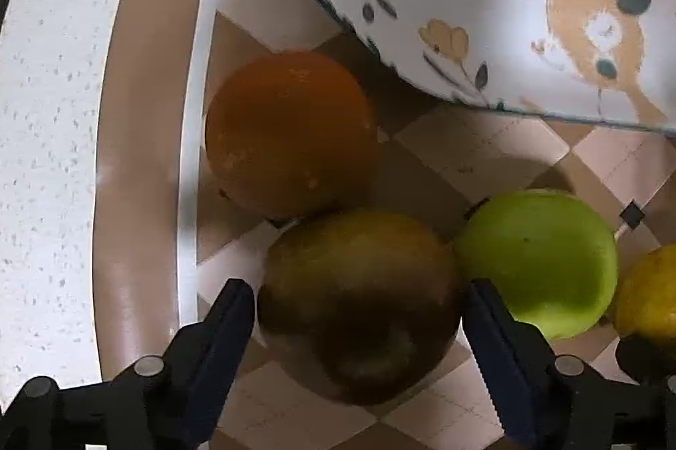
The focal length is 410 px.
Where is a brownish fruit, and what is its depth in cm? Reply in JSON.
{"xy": [291, 141], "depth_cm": 10.8}
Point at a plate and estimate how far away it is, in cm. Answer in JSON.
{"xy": [543, 30], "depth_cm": 16.1}
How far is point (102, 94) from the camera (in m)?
0.153
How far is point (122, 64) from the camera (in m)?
0.154
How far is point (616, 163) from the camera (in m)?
0.168
